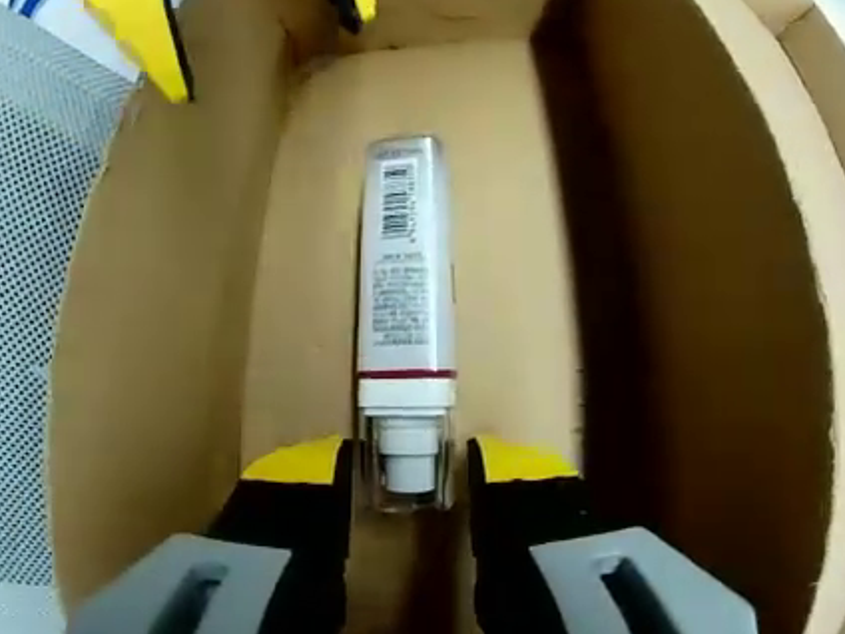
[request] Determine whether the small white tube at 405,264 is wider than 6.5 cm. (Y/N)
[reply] N
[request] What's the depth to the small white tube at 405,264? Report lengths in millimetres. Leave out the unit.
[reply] 130
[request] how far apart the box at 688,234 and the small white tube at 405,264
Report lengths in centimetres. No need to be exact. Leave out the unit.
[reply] 8
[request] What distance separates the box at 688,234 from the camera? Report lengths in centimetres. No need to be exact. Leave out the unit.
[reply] 9
